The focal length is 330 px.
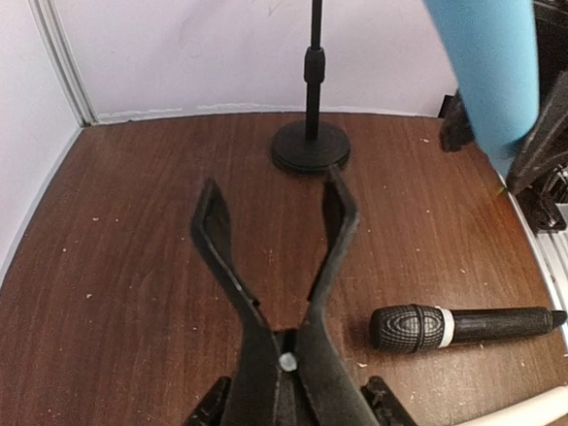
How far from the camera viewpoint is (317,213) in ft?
1.249

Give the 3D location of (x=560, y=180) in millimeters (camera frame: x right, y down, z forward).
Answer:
(456, -60, 405)

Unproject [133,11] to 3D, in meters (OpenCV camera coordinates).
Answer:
(-0.247, -0.329, 0.427)

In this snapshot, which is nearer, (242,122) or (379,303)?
(379,303)

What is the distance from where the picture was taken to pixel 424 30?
1.468 ft

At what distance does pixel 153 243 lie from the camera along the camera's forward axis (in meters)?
0.359

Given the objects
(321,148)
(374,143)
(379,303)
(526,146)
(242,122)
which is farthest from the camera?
(242,122)

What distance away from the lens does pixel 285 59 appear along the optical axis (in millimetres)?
507

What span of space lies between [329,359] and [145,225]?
0.357m

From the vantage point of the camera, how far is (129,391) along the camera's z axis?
25.3 centimetres

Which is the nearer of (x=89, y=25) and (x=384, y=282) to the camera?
(x=384, y=282)

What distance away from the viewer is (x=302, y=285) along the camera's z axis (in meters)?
0.322

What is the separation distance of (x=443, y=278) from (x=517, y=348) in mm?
117

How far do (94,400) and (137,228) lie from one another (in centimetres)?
20.6

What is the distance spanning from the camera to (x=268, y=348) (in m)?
0.072

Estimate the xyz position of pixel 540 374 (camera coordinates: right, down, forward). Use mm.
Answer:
(266, 166, 238)

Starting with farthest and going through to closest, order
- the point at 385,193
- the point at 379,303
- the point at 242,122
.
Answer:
the point at 242,122
the point at 385,193
the point at 379,303

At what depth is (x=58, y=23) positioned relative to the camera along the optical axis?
0.415m

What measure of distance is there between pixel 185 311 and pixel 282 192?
183mm

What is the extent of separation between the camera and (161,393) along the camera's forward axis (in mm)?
254

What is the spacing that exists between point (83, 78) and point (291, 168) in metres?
0.454

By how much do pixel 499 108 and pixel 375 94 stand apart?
0.497m

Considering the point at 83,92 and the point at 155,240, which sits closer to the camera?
the point at 155,240
